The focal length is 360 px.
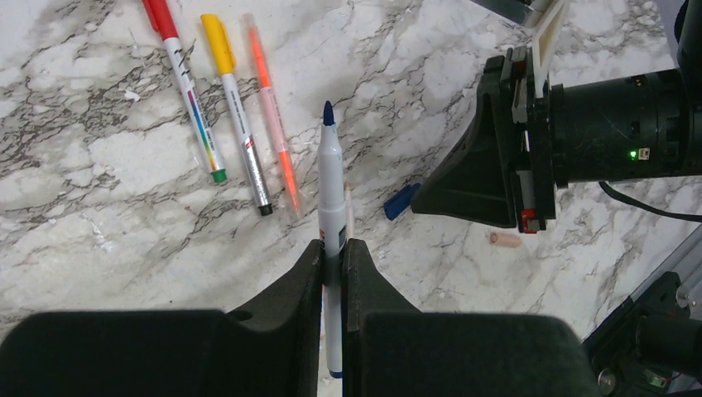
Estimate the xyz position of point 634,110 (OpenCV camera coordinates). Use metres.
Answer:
(0.139, -0.046, 0.177)

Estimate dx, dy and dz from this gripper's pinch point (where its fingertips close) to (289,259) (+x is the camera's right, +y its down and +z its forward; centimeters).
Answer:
(-4.2, 2.4, 12.4)

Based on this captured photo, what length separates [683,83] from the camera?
169 mm

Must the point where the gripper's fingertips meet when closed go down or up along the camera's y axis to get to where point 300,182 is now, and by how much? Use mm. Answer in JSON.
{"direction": "up", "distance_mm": 34}

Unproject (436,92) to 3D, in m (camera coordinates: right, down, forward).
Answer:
(0.076, -0.103, 0.333)

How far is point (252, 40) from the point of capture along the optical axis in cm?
26.0

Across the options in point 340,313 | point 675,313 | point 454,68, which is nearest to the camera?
point 340,313

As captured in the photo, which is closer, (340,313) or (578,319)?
(340,313)

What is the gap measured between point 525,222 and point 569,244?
225 mm

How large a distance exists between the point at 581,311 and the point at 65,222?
48.7 centimetres

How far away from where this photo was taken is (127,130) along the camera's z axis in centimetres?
23.2

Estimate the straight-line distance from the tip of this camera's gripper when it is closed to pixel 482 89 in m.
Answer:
0.116

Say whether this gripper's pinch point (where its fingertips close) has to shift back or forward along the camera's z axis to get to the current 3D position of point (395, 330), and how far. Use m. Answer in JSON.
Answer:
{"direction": "back", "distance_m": 0.115}

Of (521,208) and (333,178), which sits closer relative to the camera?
(333,178)

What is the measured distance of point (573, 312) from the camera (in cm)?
39.9

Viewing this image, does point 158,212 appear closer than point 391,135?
Yes

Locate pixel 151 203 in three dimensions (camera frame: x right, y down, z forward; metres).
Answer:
(-0.135, 0.001, 0.237)

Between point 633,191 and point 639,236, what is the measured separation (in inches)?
2.28

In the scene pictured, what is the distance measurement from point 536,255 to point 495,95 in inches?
9.89

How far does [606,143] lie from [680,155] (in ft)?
0.106

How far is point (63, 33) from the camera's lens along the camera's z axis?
0.220 metres

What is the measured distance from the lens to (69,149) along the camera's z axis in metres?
0.220

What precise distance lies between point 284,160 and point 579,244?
1.146 ft

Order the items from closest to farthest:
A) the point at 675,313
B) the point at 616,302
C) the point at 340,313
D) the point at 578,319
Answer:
1. the point at 340,313
2. the point at 578,319
3. the point at 616,302
4. the point at 675,313

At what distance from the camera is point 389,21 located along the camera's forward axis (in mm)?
315

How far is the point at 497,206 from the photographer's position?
0.241 metres

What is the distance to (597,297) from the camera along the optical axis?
416mm
